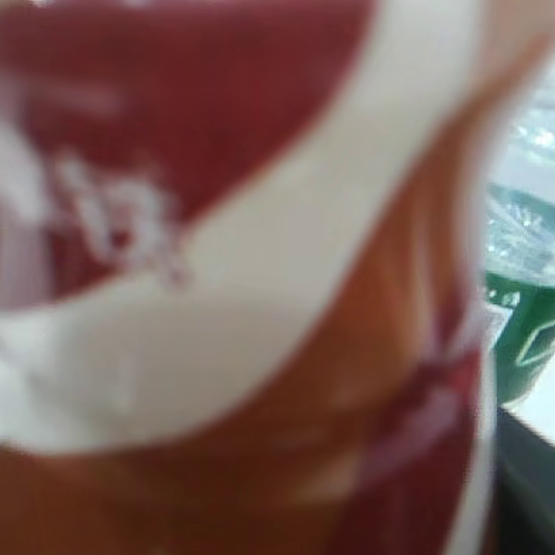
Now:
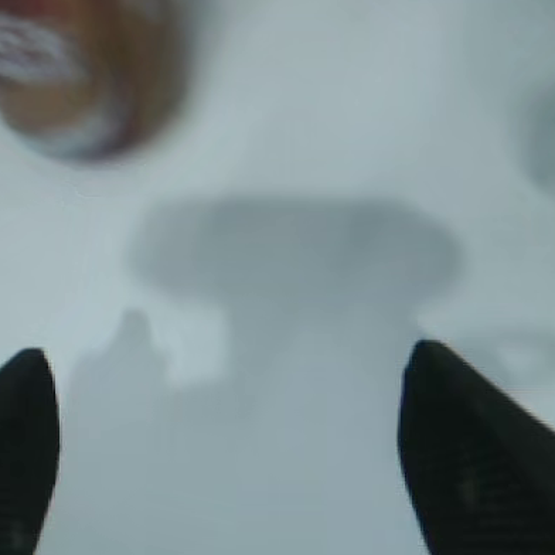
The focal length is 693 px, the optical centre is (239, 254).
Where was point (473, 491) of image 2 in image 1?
on the gripper
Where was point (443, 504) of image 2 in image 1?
on the gripper
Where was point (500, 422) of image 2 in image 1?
on the gripper
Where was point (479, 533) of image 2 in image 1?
on the gripper
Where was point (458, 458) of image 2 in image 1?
on the gripper
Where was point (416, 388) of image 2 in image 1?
on the gripper
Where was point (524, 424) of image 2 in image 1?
on the gripper
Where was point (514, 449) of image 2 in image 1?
on the gripper
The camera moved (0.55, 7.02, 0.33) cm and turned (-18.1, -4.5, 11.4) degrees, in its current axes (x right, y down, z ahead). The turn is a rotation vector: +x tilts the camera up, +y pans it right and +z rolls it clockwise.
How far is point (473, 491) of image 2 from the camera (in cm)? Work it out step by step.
In image 1: it moves with the camera, so can't triangulate
Depth ≈ 9.1 cm
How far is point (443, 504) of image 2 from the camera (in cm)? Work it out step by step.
In image 1: it moves with the camera, so can't triangulate
Depth ≈ 10.2 cm
